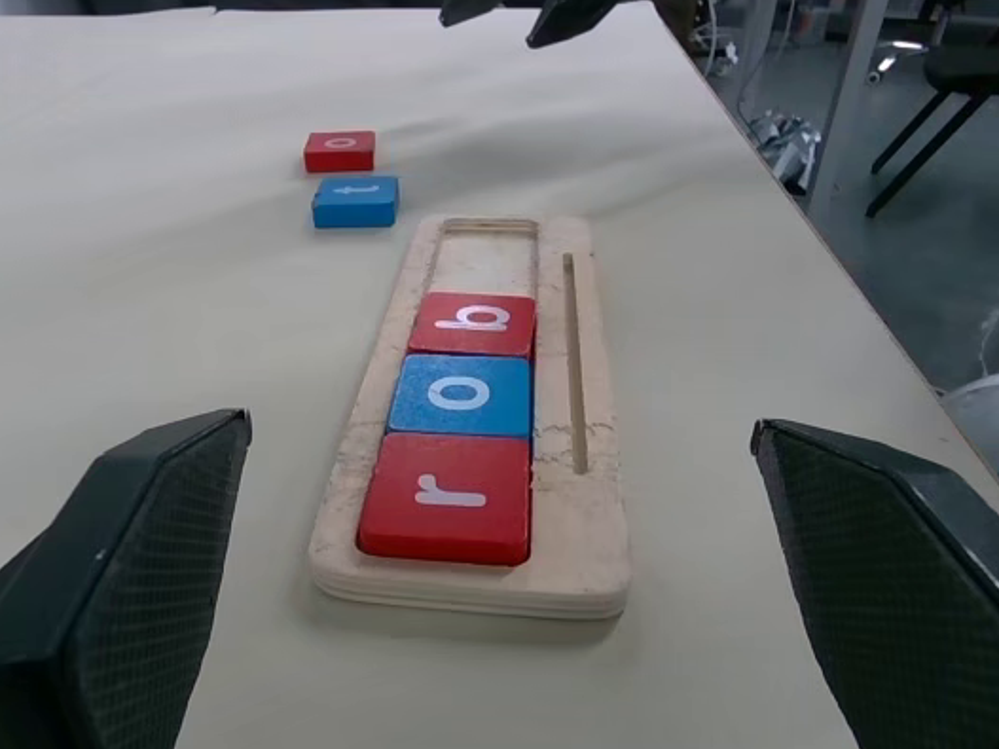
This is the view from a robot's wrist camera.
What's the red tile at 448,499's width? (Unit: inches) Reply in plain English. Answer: The red tile at 448,499 measures 1.1 in across.
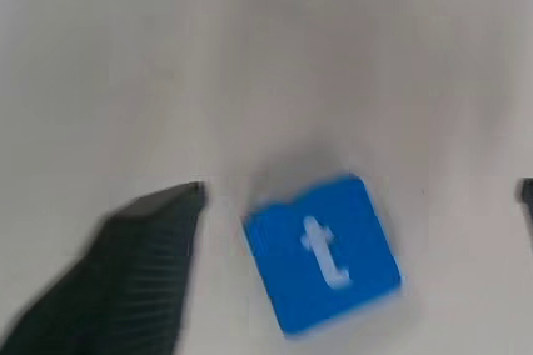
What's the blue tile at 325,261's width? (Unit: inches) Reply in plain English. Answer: The blue tile at 325,261 measures 1.2 in across.
